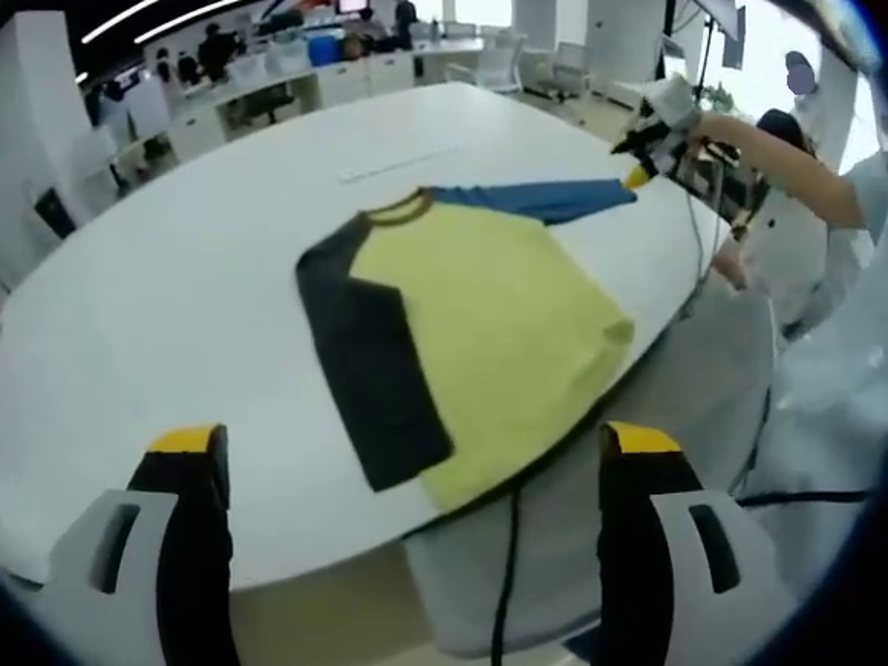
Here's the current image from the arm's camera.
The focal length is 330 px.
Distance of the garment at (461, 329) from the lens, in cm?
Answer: About 36.9 centimetres.
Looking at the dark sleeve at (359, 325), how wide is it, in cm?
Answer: About 10.5 centimetres.
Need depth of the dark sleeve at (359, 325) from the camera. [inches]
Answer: About 14.6 inches.
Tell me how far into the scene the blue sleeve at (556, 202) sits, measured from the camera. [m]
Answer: About 0.532 metres.
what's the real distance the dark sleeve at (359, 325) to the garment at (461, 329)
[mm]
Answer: About 118 millimetres.
